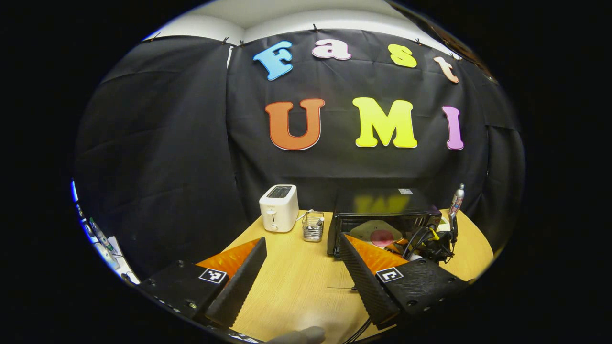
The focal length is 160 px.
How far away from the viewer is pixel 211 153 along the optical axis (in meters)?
0.641

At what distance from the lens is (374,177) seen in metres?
0.674

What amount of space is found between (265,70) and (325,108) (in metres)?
0.463

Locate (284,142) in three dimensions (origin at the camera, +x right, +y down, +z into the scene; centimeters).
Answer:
(-9.8, -18.8, 73.6)

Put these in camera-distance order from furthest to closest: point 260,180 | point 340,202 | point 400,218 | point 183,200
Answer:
point 260,180 > point 183,200 > point 340,202 > point 400,218

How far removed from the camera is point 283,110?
2.292 feet

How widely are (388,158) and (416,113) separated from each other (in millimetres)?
328

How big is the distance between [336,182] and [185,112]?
2.692 ft

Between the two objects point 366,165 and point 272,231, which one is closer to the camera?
point 272,231

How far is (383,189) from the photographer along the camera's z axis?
0.495 meters

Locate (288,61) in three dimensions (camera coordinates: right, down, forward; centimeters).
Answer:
(-8.9, -71.8, 62.2)

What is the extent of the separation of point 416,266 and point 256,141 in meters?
0.804

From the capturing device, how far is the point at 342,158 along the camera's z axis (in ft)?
2.279

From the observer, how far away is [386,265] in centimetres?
7.8

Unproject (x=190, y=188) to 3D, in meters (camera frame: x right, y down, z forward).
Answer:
(-0.526, 0.068, 0.557)

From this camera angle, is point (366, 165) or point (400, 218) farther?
point (366, 165)

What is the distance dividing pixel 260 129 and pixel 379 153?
60.6 centimetres

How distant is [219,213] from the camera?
703mm

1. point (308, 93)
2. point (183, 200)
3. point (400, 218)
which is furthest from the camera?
point (308, 93)

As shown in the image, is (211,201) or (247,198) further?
(247,198)

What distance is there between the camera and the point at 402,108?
1.882 ft

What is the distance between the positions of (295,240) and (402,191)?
42.9 centimetres

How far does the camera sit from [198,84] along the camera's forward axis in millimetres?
482
